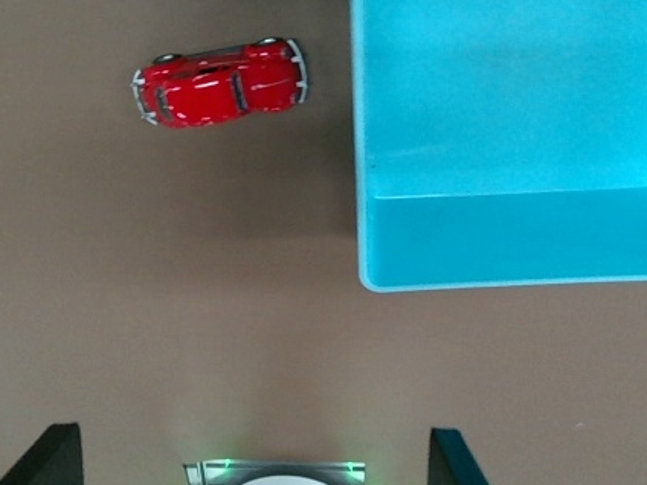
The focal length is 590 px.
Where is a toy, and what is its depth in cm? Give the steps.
Pixel: (212, 87)
Edge pixels: (137, 97), (305, 70)
Size in the image = √((305 - 137)² + (97 - 70)²) = 170 px
True size ≈ 11.6 cm
Distance from the camera = focal length · true size / size in the image = 590 · 11.6 / 170 = 40.3 cm
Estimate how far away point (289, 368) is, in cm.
55.6
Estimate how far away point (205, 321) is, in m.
0.53
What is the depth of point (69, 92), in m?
0.42
